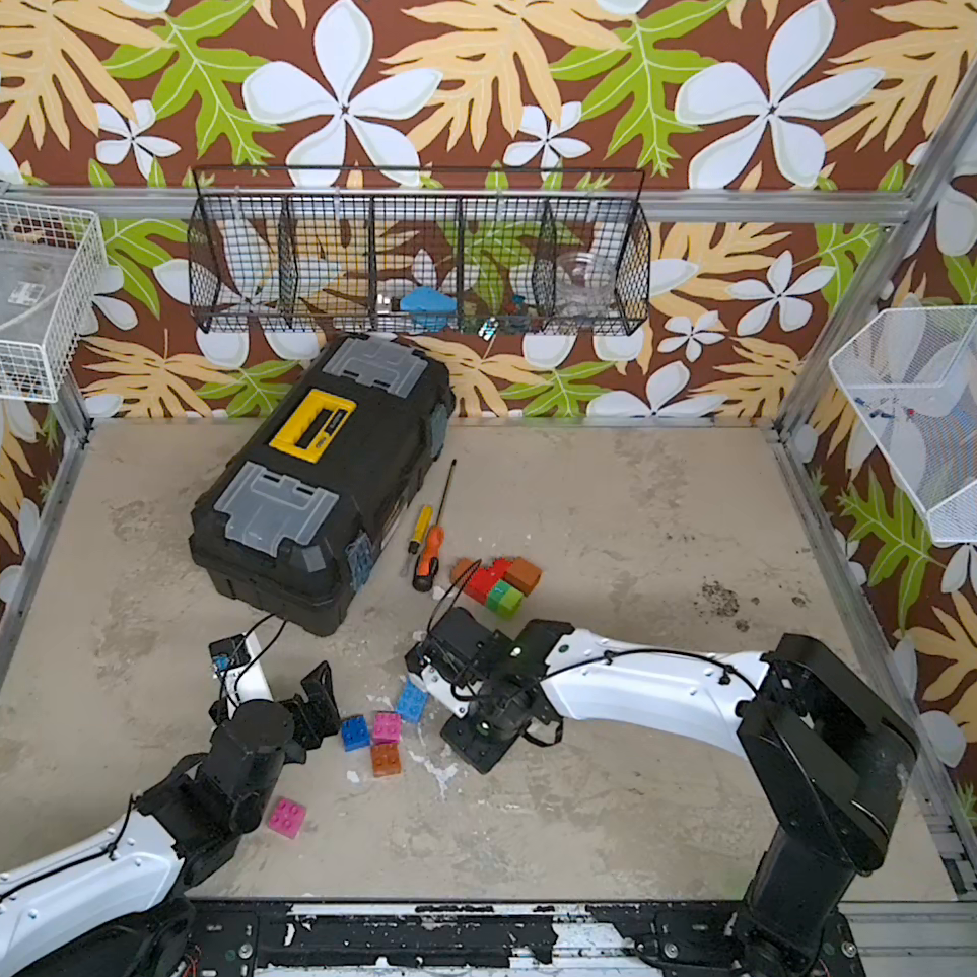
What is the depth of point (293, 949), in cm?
76.4
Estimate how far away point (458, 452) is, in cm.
119.7
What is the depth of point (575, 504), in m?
1.129
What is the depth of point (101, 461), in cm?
119.6
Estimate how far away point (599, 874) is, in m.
0.810
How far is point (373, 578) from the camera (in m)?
1.039
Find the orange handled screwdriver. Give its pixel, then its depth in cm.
(431, 548), 106.0 cm
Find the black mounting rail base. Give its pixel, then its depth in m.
(236, 948), 0.755 m
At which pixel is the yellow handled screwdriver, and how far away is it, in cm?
(424, 519), 109.2 cm
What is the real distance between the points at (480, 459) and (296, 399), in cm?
32.6
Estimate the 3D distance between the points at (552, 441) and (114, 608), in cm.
71.2
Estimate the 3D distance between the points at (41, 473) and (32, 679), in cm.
35.5
